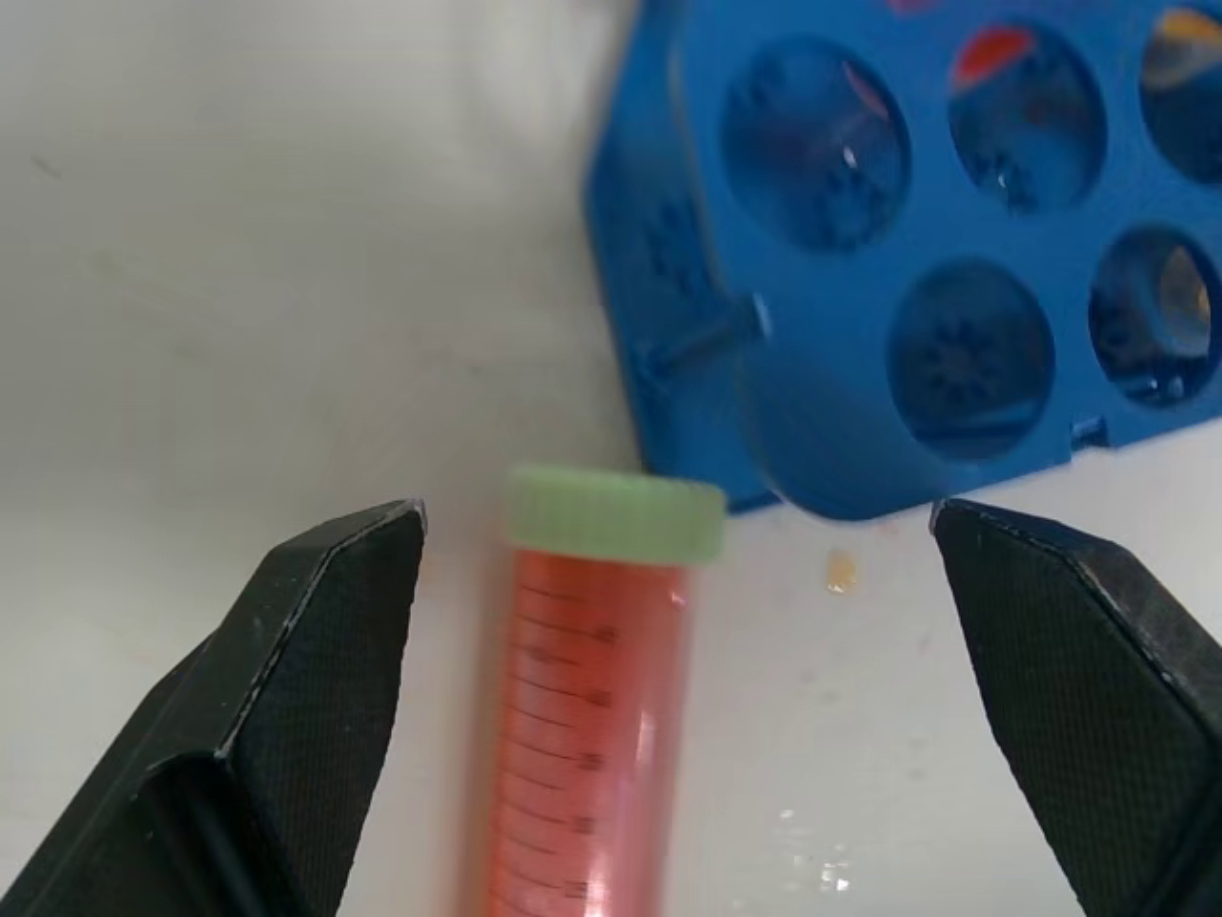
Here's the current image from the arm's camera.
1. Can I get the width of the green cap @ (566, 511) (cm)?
1.3 centimeters.
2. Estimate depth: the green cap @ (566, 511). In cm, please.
11.6 centimeters.
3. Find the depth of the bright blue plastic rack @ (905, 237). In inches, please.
4.2 inches.
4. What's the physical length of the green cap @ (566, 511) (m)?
0.035 meters.
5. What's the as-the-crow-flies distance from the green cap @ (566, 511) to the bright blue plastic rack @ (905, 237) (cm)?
6.4 centimeters.
